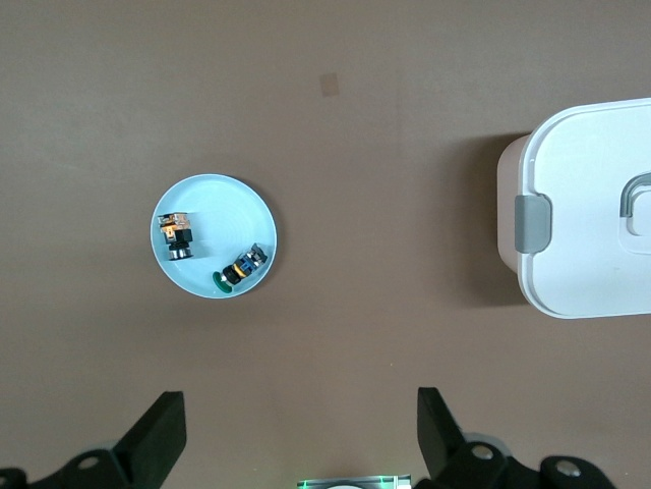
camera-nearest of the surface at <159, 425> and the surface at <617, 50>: surface at <159, 425>
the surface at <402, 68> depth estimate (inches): 21.0
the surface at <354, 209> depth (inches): 22.7
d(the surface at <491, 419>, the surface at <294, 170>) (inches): 20.1
